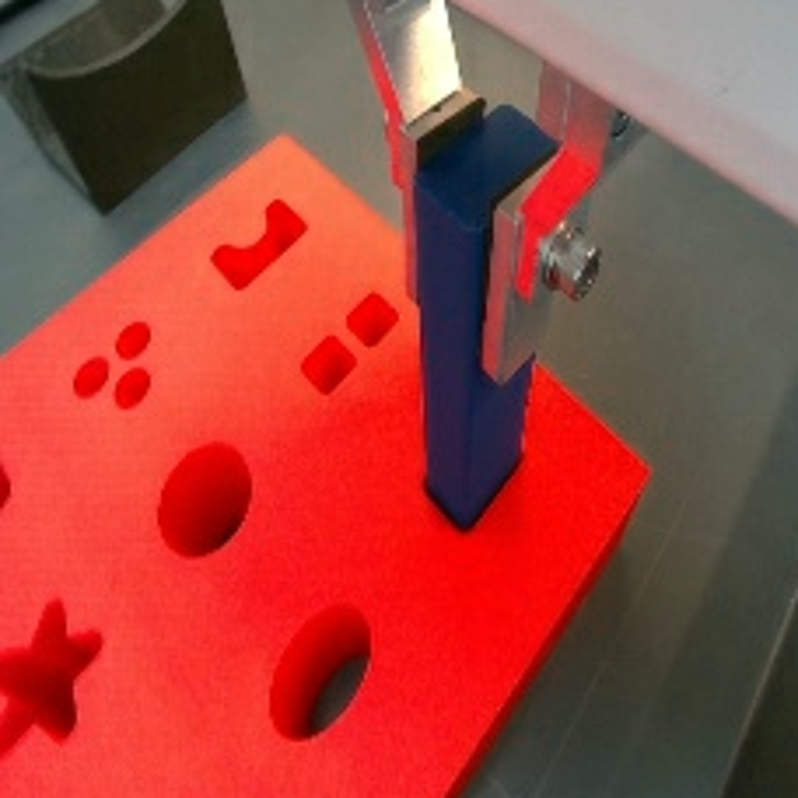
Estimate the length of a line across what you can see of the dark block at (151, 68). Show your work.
True size ≈ 14.6 cm
Edges: (39, 148), (226, 17)
Apparent size = √((226 - 39)² + (148 - 17)²) = 228 px
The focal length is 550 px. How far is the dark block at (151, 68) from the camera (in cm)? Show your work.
Distance from the camera = focal length × true size / apparent size = 550 × 14.6 / 228 = 35.2 cm
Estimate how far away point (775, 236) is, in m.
0.316
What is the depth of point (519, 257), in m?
0.118
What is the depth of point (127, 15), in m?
0.397
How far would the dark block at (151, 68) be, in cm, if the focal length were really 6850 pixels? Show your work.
Distance from the camera = focal length × true size / apparent size = 6850 × 14.6 / 228 = 438.6 cm
